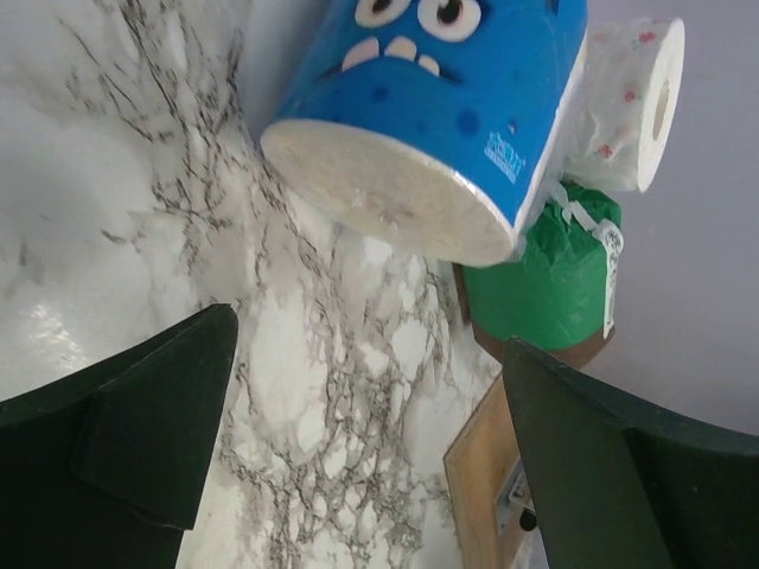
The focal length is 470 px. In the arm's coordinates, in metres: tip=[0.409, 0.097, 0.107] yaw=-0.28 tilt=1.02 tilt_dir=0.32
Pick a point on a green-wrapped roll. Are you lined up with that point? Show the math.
Green-wrapped roll: pixel (549, 299)
Going straight down, the gripper lands at: (200, 288)
Error right in the picture ~ 0.194 m
Error up in the picture ~ -0.049 m
Picture right, in the arm's axes = (cos(yaw), sin(yaw)) = (cos(-0.28), sin(-0.28)) = (0.961, -0.276)
Picture up, in the arm's axes = (-sin(yaw), cos(yaw)) = (0.276, 0.961)
Move = error right * picture right + error up * picture up = 0.194 * (0.961, -0.276) + (-0.049) * (0.276, 0.961) = (0.173, -0.101) m
Target = tip + move = (0.409, 0.097) + (0.173, -0.101) = (0.582, -0.004) m
Length of the move = sqrt(0.173**2 + (-0.101)**2) = 0.200 m
Lined up (within 0.02 m)? 0.200 >= 0.02, so no
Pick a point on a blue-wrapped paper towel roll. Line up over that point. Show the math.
Blue-wrapped paper towel roll: pixel (422, 112)
Going straight down, the gripper lands at: (200, 288)
Error right in the picture ~ 0.032 m
Error up in the picture ~ 0.071 m
Picture right, in the arm's axes = (cos(yaw), sin(yaw)) = (cos(-0.28), sin(-0.28)) = (0.961, -0.276)
Picture up, in the arm's axes = (-sin(yaw), cos(yaw)) = (0.276, 0.961)
Move = error right * picture right + error up * picture up = 0.032 * (0.961, -0.276) + 0.071 * (0.276, 0.961) = (0.050, 0.059) m
Target = tip + move = (0.409, 0.097) + (0.050, 0.059) = (0.459, 0.156) m
Length of the move = sqrt(0.050**2 + 0.059**2) = 0.077 m
Lined up already (within 0.02 m)? 0.077 >= 0.02, so no
